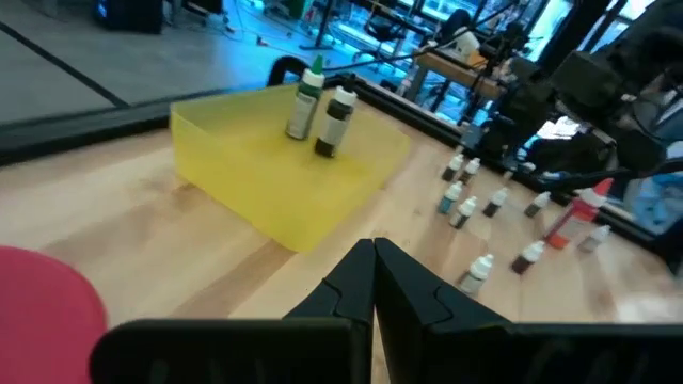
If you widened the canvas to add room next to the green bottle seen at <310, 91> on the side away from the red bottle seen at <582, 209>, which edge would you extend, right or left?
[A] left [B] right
A
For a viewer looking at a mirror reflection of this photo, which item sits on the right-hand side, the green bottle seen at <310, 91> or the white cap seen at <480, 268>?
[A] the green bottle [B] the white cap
A
